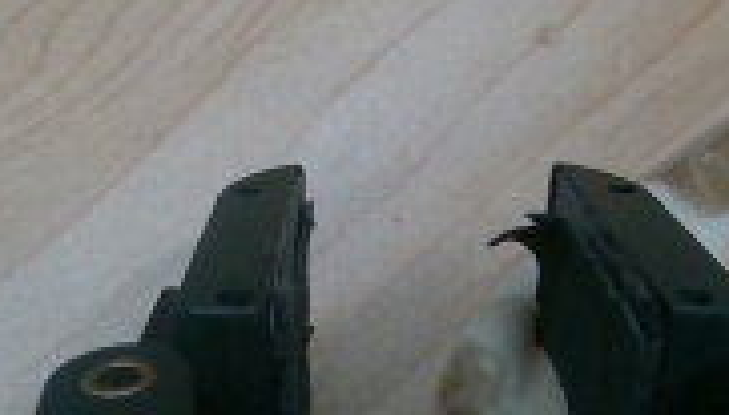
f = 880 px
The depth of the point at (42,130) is 12.9 centimetres.
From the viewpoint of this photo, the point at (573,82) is 13.7 centimetres away.
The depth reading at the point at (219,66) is 13.6 centimetres.
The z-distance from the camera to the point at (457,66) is 13.8 centimetres.
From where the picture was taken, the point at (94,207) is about 12.4 centimetres away.
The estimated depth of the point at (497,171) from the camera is 12.9 centimetres.
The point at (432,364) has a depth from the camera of 11.5 centimetres.
